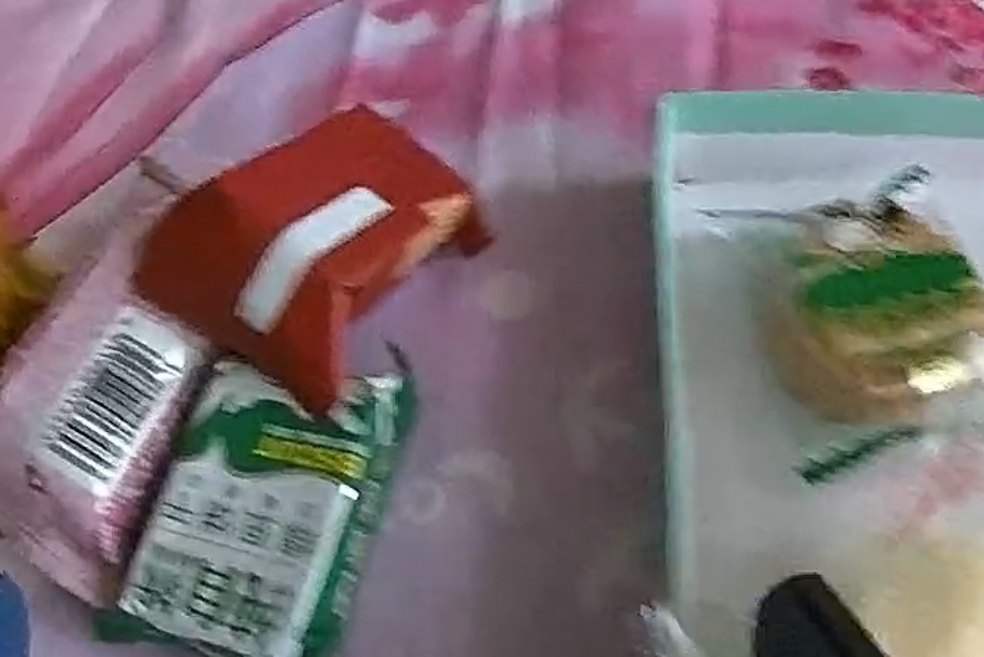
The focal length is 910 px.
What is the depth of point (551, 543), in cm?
18.0
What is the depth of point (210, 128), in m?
0.269
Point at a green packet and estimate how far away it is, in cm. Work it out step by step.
Pixel: (265, 521)
Opposite edges: (168, 467), (372, 536)
Apparent size = √((372 − 168)² + (536 − 467)²) = 215 px
Actual size ≈ 4.4 cm
Distance from the camera = focal length × actual size / apparent size = 910 × 4.4 / 215 = 18.6 cm
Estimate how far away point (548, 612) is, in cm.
17.2
